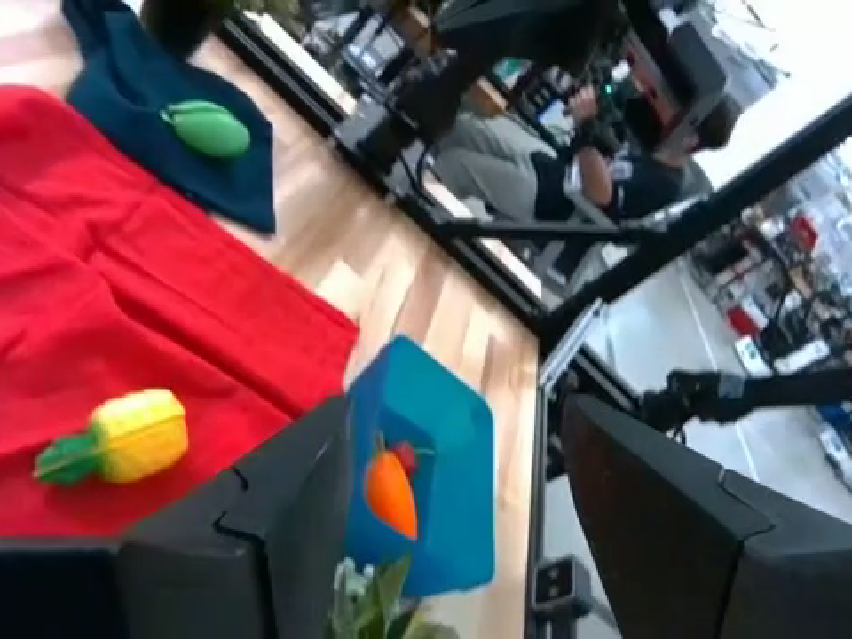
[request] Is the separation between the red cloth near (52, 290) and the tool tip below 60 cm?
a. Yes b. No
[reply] a
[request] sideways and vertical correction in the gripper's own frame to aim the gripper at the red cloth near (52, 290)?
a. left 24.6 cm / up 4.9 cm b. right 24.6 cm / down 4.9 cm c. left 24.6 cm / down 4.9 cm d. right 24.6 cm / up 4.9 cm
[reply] c
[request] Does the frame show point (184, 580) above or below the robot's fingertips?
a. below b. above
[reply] a
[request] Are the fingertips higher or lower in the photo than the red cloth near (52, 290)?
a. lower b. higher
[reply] a
